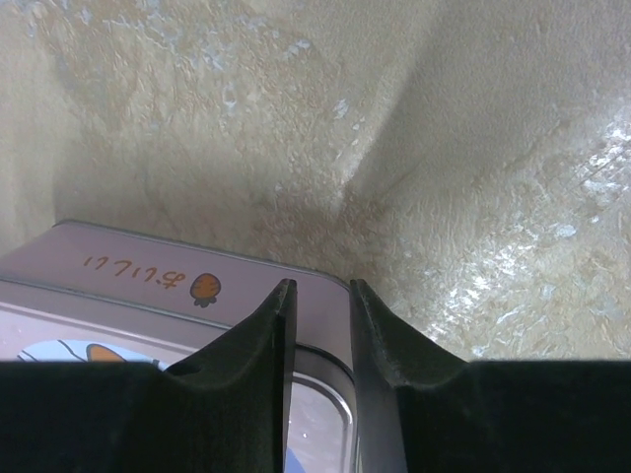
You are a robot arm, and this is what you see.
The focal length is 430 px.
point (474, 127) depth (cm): 13.6
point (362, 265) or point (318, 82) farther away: point (362, 265)
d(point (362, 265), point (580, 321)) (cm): 8.5
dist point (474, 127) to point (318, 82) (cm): 5.4
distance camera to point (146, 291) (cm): 17.9
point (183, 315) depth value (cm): 16.5
